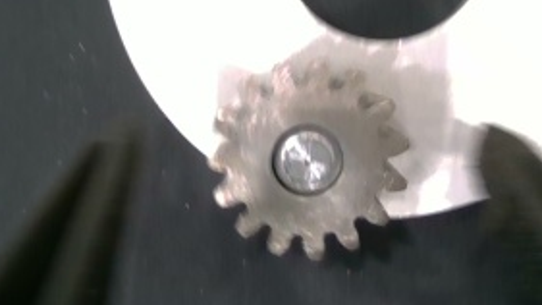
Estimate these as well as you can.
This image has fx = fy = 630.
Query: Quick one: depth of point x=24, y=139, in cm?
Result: 16.5 cm
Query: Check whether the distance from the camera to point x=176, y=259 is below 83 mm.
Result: no
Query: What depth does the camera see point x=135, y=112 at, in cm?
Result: 16.3 cm
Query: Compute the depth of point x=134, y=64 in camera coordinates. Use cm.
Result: 16.1 cm
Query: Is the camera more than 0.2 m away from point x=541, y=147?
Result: no
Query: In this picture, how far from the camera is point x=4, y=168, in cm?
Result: 16.6 cm
